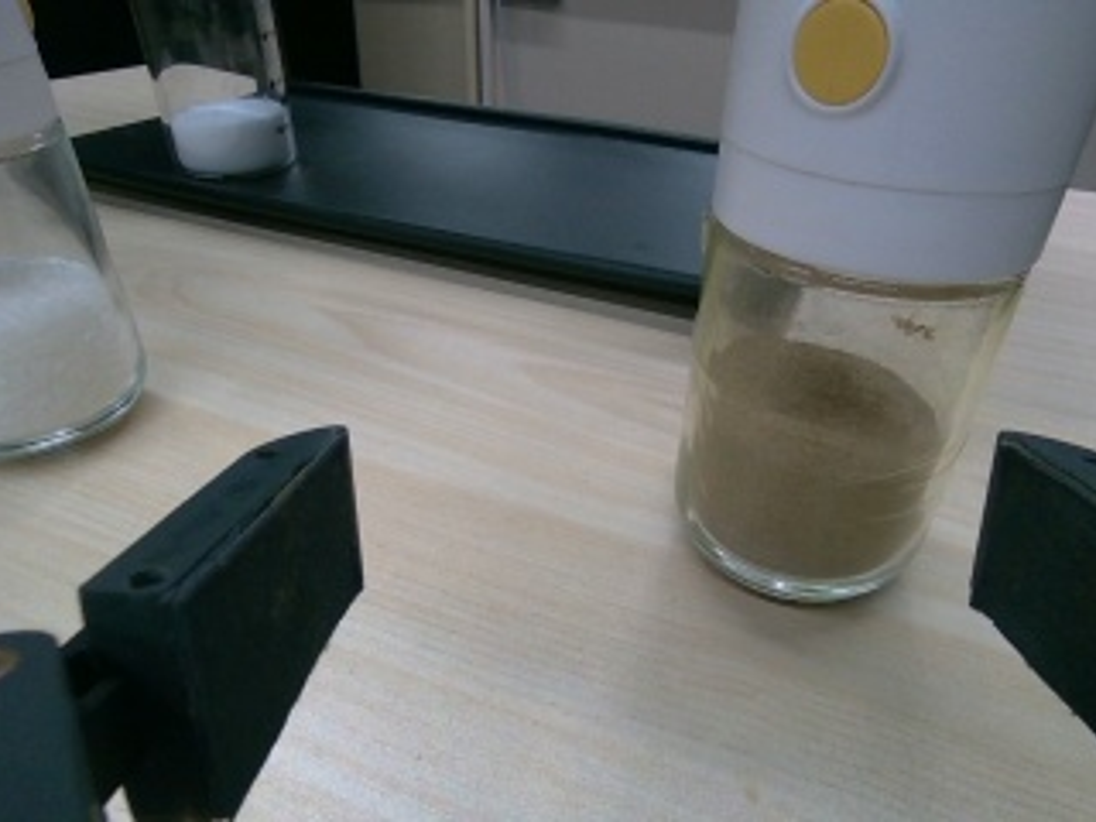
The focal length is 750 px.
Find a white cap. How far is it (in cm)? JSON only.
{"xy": [905, 128], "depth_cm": 10.7}
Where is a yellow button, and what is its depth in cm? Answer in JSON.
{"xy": [840, 42], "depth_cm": 10.5}
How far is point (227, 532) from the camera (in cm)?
6.4
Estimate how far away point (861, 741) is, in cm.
14.3
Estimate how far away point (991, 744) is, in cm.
14.3
